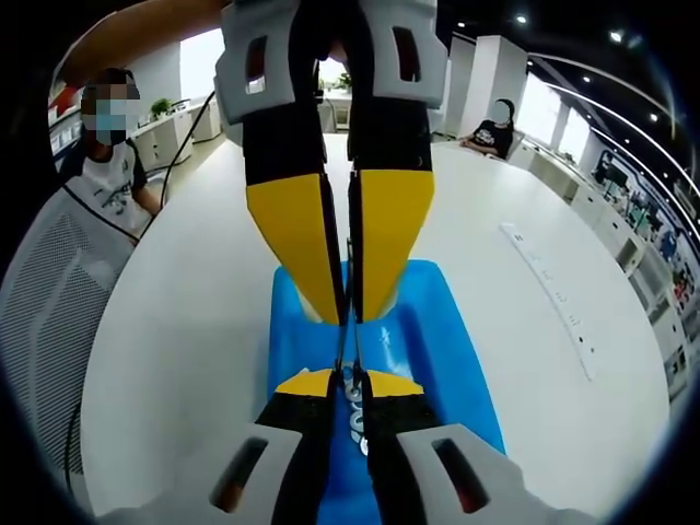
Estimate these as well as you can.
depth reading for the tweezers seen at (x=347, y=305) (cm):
7.8
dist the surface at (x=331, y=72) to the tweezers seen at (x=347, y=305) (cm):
333.7
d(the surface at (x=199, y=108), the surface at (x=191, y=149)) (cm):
78.4
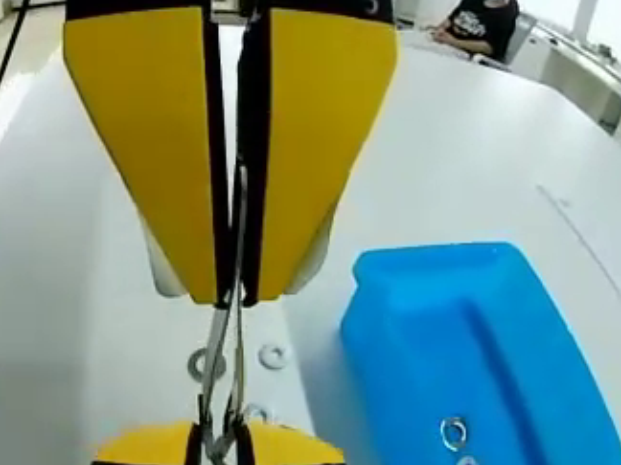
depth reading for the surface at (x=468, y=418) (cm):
19.9
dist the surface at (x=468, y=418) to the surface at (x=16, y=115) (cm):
45.8
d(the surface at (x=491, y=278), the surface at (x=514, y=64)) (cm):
318.6
